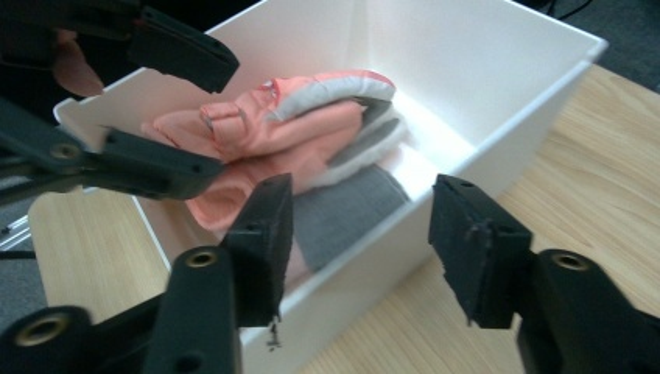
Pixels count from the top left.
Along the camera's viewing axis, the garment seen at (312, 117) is 26.8cm out.
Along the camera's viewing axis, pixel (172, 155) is 12.2cm out.
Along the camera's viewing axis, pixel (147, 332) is 6.6cm out.
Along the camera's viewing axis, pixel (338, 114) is 27.7cm out.
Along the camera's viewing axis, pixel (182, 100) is 28.5cm out.
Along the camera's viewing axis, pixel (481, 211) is 8.0cm out.
